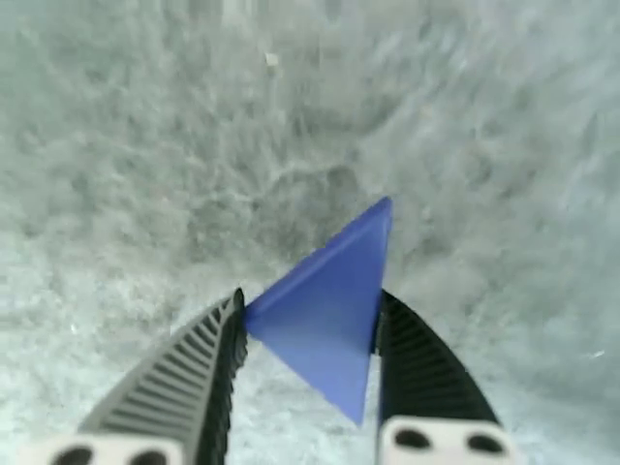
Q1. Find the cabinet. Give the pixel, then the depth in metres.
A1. can't see any cabinet

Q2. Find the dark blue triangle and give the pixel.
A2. <325, 310>

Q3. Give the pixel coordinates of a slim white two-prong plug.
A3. no slim white two-prong plug in view

